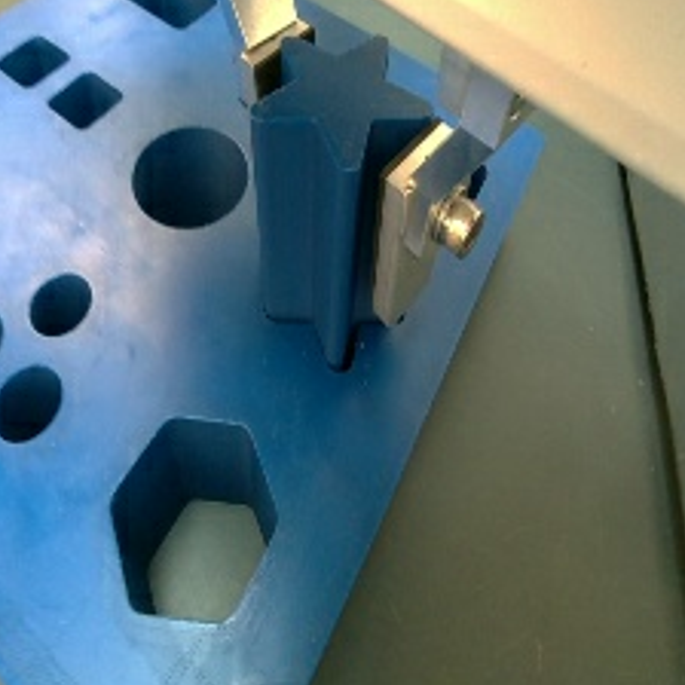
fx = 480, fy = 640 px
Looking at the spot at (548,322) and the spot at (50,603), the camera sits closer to the spot at (50,603).
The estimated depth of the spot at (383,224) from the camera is 4.4 inches.
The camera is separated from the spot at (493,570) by 7.0 inches.
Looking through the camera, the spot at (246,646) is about 4.4 inches away.
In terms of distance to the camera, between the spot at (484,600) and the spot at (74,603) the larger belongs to the spot at (484,600).
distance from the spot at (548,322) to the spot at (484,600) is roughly 4.2 inches
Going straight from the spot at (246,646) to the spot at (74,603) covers 1.6 inches.
